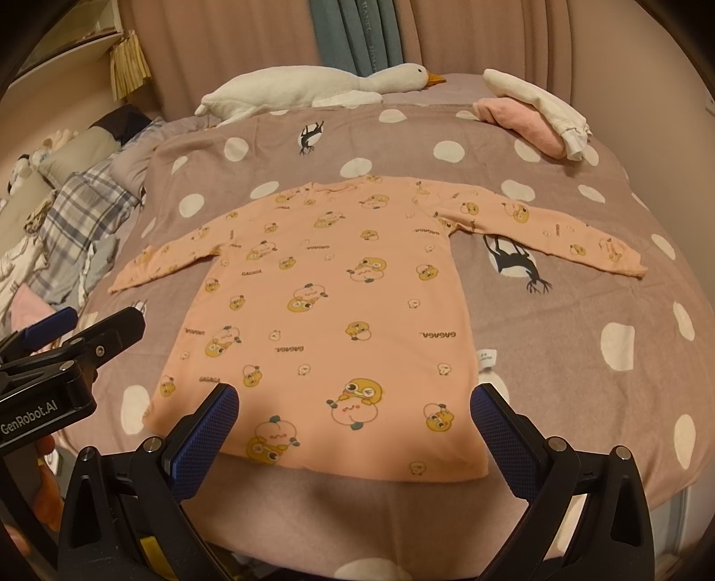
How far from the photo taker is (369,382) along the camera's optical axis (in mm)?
245

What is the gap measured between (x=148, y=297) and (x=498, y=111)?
0.810m

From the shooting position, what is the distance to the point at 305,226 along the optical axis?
425 millimetres

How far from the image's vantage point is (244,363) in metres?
0.280

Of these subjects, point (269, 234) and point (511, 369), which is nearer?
point (511, 369)

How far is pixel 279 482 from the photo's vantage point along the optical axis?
0.199 metres

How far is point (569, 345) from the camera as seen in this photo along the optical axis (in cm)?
22.6

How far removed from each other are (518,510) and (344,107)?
847 mm

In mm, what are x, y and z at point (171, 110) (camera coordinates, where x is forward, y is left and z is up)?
(1036, 1105, 1176)

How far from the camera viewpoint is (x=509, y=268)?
30.2cm

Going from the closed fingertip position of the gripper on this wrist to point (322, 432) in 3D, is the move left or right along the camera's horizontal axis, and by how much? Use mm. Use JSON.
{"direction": "left", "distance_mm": 31}

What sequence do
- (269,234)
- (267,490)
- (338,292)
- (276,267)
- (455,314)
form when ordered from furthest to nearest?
(269,234), (276,267), (338,292), (455,314), (267,490)

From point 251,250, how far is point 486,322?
1.147ft

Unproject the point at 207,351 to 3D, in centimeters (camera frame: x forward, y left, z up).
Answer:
(29.6, 18.2, -5.3)

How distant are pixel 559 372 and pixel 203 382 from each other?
380 millimetres

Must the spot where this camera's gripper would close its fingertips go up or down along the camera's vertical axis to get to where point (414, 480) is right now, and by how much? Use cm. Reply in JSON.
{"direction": "down", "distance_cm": 10.0}

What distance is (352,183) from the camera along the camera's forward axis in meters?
0.481

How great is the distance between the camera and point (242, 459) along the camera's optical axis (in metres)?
0.214

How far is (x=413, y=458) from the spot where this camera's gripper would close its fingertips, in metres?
0.118

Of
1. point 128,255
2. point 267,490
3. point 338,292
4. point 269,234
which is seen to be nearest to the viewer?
point 267,490

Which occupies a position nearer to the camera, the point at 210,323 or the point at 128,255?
the point at 210,323

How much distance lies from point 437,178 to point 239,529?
1.918ft

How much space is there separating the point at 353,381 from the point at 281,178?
19.74 inches

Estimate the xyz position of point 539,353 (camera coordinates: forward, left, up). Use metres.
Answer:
(0.231, -0.182, -0.046)

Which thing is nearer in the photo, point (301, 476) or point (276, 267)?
point (301, 476)

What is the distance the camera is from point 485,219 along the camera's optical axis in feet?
1.136

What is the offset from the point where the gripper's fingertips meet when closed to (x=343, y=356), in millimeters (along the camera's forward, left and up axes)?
(135, 14, -11)
